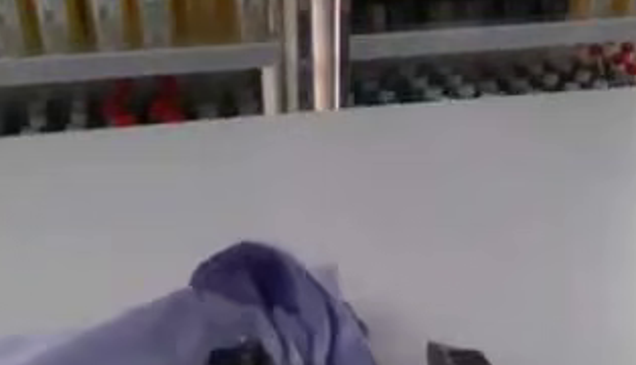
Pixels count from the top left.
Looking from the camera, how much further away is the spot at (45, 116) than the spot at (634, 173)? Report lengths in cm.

71.7 cm

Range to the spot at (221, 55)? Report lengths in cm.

103.3 cm

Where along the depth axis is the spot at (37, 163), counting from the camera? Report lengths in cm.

46.5 cm

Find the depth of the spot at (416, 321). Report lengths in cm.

31.4 cm

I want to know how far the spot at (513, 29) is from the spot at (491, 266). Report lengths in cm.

87.9 cm

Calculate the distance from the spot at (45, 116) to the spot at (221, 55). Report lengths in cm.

37.5 cm

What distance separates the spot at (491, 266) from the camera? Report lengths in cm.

35.7 cm

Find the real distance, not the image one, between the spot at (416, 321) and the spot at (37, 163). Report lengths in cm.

29.7 cm

